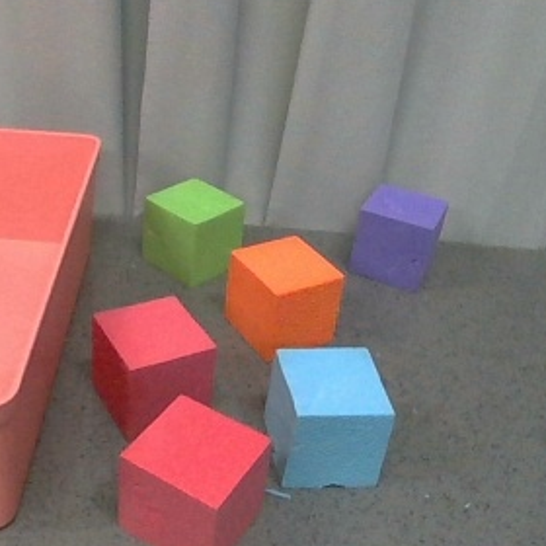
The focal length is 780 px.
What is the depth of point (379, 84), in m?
0.65
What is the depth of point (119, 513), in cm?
42.4
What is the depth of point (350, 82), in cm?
65.0
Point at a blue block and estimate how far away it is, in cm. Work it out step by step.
Location: (328, 404)
Edges: (330, 348), (330, 484)
Span in the image = 484 - 348 = 136 px
Real span ≈ 8.2 cm
Distance = focal length * real span / span in the image = 780 * 8.2 / 136 = 47.0 cm
